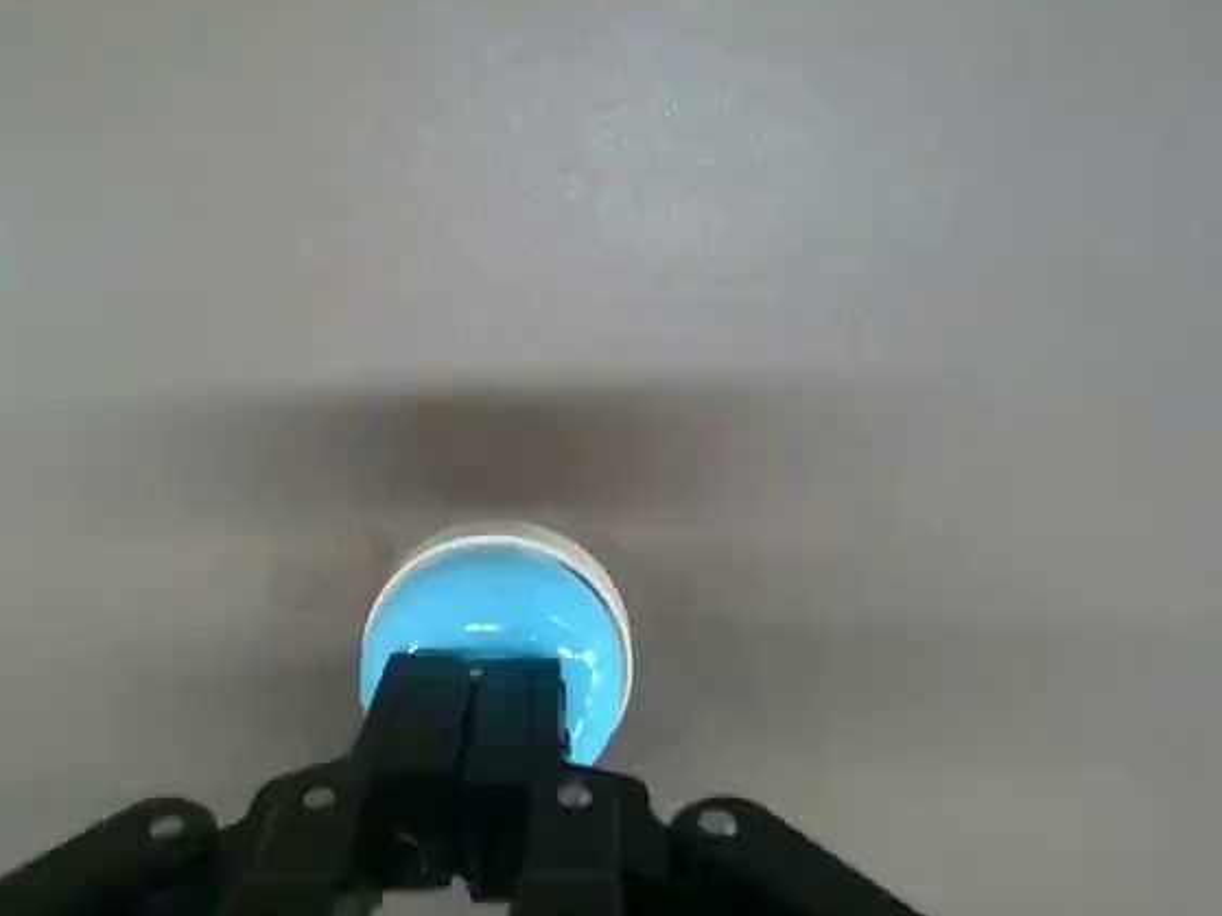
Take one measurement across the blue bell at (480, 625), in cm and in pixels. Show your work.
Actual size ≈ 5.9 cm
Edge pixels: (373, 600), (633, 661)
Size in pixels = sqrt((633 - 373)^2 + (661 - 600)^2) = 267 px
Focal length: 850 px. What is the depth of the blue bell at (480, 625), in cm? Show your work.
Depth = focal length * actual size / size in pixels = 850 * 5.9 / 267 = 18.8 cm
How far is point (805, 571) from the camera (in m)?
0.196
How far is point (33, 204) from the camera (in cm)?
18.9
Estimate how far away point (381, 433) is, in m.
0.194
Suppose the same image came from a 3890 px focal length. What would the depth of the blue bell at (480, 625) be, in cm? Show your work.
Depth = focal length * actual size / size in pixels = 3890 * 5.9 / 267 = 86.0 cm
